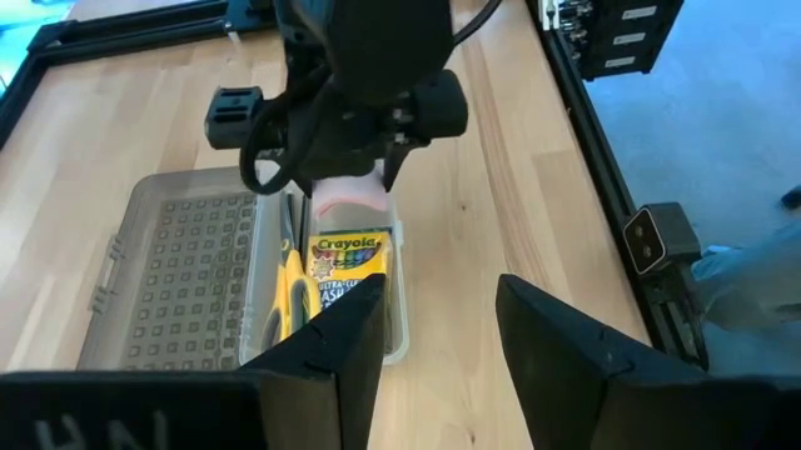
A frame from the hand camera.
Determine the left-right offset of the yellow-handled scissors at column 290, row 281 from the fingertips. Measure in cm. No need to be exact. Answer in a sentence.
Measured left/right from the fingertips, the yellow-handled scissors at column 290, row 281 sits 10 cm to the left.
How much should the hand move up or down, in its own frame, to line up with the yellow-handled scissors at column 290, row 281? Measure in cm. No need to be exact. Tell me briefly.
It's 10 cm down in the gripper's frame.
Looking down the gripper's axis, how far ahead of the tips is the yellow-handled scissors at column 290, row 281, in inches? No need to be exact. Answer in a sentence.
Along where the gripper points, the separation between its tips and the yellow-handled scissors at column 290, row 281 is 8 in.
